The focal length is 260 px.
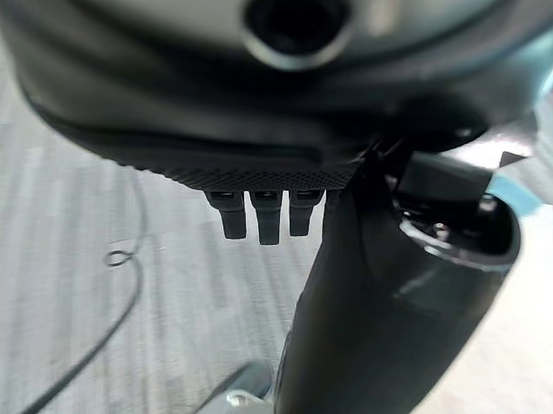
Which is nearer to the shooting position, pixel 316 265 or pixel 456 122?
pixel 456 122

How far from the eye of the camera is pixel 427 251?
2.02 inches

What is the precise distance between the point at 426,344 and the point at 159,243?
0.648 meters

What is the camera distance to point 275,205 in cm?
13.3

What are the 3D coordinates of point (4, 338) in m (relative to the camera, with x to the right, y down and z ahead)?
(-0.512, 0.249, 0.506)

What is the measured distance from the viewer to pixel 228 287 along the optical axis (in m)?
0.585

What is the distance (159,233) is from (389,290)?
65.7cm

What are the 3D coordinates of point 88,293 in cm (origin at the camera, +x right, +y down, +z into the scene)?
(-38.7, 17.9, 56.2)

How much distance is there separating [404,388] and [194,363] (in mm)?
548

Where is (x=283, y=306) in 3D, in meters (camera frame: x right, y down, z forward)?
(0.015, 0.217, 0.570)

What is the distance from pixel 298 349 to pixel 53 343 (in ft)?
2.095

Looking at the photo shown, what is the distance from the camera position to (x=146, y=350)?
0.517m

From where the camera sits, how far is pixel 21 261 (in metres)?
0.586

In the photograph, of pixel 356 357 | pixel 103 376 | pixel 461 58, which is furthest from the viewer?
pixel 103 376

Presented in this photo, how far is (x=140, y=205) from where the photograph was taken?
0.672 meters

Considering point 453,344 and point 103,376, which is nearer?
point 453,344

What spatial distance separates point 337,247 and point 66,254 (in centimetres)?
72.1

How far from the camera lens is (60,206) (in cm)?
66.2

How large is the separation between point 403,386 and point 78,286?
2.233 ft

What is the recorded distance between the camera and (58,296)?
55.4 cm

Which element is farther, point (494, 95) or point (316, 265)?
point (316, 265)

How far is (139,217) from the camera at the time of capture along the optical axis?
656mm

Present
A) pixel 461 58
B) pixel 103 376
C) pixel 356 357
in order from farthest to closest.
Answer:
pixel 103 376
pixel 356 357
pixel 461 58
